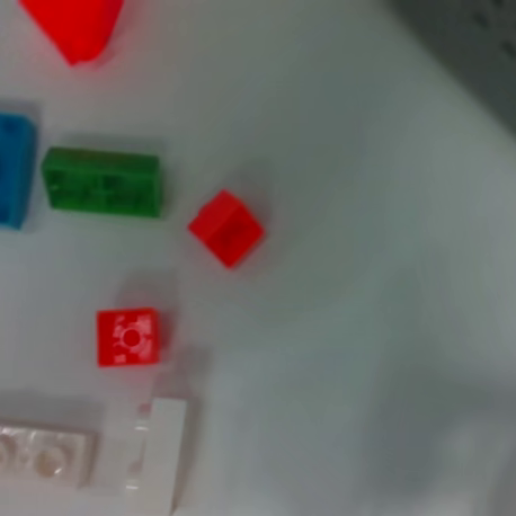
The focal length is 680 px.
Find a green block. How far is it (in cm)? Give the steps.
Location: (88, 180)
Opposite edges: (44, 177), (161, 187)
Apparent span = sqrt((161 - 44)^2 + (187 - 177)^2) = 117 px
True span: about 3.3 cm
Distance from the camera = focal length * true span / apparent span = 680 * 3.3 / 117 = 19.2 cm
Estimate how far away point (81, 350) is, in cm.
19.8
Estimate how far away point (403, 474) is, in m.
0.196
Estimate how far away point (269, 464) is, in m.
0.195
